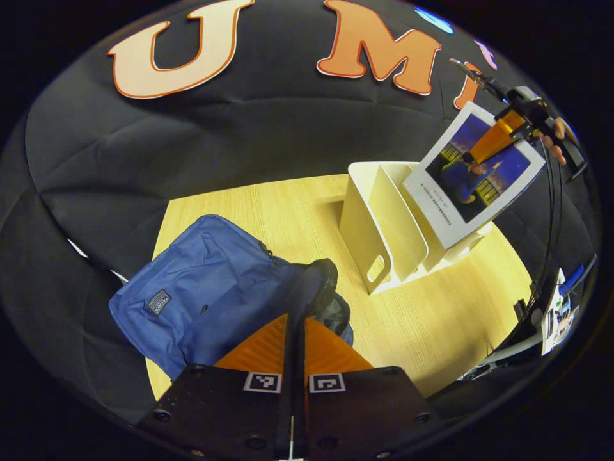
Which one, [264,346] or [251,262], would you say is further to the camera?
[251,262]

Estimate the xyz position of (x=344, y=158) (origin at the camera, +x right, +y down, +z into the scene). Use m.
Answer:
(0.122, -0.260, 0.608)

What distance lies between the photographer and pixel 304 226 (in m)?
0.515

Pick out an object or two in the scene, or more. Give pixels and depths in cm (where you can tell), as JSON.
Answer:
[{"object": "bookshelf", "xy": [387, 224]}, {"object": "book", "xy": [473, 172]}, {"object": "schoolbag", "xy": [201, 288], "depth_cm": 28.6}, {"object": "tabletop", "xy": [432, 320], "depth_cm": 34.2}]

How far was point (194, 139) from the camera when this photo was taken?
0.395m

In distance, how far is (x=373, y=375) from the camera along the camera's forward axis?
62mm

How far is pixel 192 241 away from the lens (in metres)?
0.330

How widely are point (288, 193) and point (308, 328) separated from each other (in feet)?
1.707

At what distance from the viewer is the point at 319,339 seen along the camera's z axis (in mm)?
104

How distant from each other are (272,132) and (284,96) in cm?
11.5

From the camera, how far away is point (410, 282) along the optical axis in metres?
0.405

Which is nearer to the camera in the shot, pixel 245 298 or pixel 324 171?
pixel 245 298

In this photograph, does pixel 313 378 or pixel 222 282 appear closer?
pixel 313 378

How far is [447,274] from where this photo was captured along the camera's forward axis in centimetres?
41.8

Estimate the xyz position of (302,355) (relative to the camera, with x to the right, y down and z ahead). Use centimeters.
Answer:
(-0.1, 7.3, 8.7)

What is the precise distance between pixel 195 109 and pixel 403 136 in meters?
0.608

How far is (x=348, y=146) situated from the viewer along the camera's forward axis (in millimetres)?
565

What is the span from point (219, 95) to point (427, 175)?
454 millimetres
